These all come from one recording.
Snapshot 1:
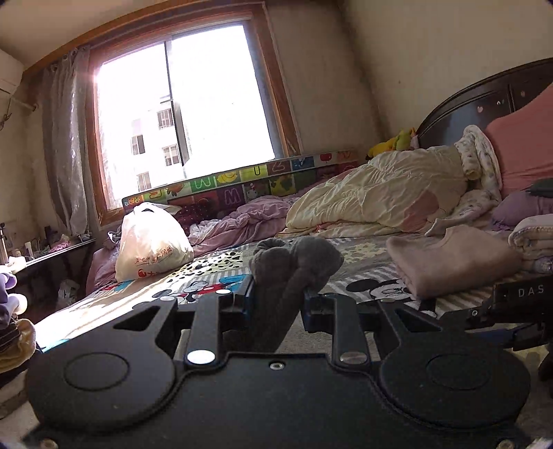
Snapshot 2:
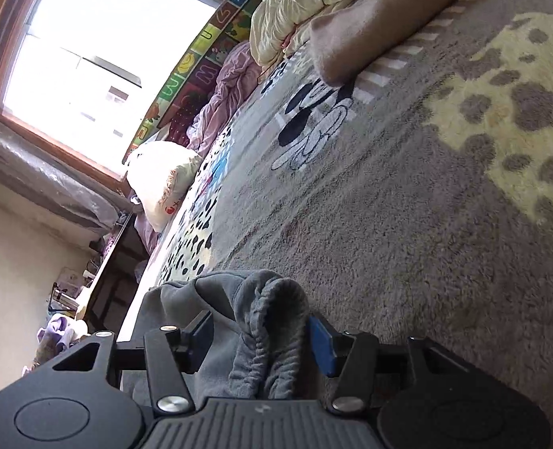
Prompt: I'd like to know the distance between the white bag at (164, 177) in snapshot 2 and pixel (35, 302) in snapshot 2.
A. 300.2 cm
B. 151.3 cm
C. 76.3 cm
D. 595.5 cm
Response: B

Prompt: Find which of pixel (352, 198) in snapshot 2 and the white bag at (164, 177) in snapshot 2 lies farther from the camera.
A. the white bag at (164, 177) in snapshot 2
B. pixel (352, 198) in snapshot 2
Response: A

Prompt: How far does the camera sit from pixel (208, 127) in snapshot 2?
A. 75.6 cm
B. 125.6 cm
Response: B

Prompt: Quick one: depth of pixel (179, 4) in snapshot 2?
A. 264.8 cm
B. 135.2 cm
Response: B

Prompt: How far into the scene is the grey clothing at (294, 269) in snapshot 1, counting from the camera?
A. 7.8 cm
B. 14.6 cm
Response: B

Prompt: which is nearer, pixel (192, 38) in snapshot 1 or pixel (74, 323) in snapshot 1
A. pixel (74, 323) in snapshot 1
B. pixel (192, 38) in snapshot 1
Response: A

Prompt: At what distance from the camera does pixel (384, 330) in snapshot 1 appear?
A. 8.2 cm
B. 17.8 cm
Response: A

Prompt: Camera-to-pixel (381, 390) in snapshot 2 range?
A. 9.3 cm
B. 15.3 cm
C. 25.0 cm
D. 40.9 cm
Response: A

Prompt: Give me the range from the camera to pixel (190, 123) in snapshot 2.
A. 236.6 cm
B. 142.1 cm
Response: B

